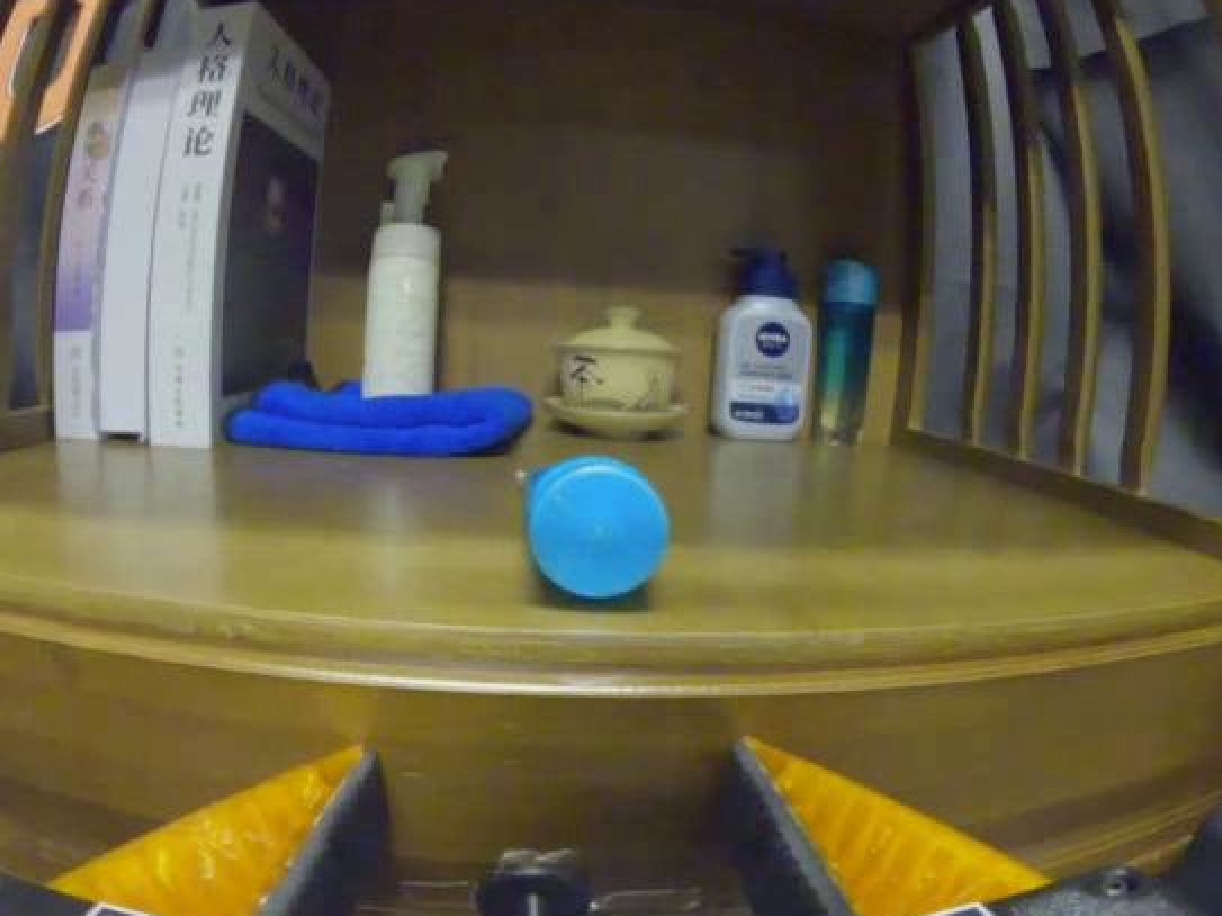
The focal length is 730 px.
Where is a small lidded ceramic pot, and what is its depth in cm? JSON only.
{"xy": [615, 370], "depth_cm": 41.2}
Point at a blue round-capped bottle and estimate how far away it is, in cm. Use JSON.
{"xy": [597, 527], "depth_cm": 15.0}
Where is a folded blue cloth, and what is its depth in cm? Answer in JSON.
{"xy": [379, 419], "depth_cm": 34.3}
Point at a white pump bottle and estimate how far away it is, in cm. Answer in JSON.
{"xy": [403, 284], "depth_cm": 42.1}
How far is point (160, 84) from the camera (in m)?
0.275
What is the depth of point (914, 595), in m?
0.164
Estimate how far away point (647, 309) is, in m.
0.467
